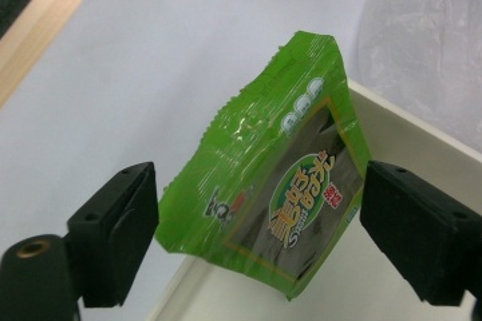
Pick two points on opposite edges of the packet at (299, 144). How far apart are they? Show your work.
Real size ≈ 10.7 cm
Endpoints: (216, 264), (346, 78)
Size in the image = √((346 − 216)² + (264 − 78)²) = 227 px
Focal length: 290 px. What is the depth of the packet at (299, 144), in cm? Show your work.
Depth = focal length × real size ÷ size in the image = 290 × 10.7 ÷ 227 = 13.7 cm
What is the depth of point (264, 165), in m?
0.124
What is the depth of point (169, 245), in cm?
11.7
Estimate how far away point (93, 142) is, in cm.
24.2
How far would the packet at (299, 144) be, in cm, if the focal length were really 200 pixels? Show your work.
Depth = focal length × real size ÷ size in the image = 200 × 10.7 ÷ 227 = 9.4 cm
